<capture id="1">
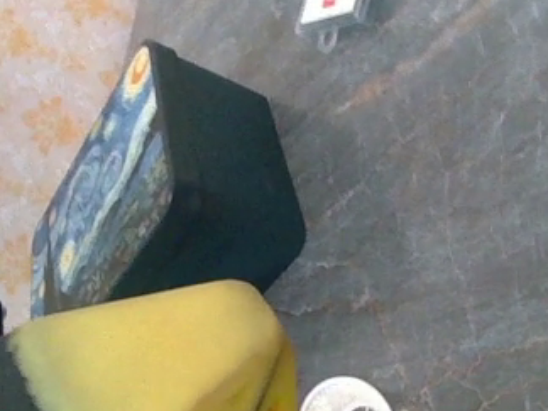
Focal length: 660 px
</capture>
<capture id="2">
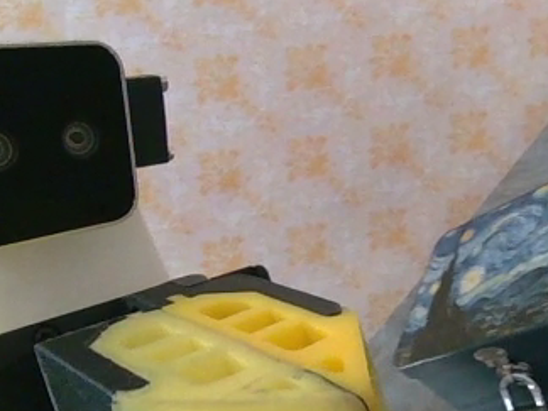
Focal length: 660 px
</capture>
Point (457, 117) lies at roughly 739 mm from the camera.
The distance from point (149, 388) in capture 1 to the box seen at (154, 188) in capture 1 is 208 mm.
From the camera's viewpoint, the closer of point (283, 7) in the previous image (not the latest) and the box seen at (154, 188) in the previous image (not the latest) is the box seen at (154, 188) in the previous image (not the latest).
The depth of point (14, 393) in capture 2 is 140 mm.
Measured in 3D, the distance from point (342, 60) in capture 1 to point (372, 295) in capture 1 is 130 mm.
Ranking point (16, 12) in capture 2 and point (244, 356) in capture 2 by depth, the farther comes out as point (16, 12) in capture 2.
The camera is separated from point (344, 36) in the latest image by 711 mm.
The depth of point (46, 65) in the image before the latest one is 701 mm.
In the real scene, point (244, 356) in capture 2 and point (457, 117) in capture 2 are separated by 675 mm, point to point.
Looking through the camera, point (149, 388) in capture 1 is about 97 mm away.
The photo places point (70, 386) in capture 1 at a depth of 97 mm.
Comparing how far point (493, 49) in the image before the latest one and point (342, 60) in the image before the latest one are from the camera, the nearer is point (493, 49) in the image before the latest one.
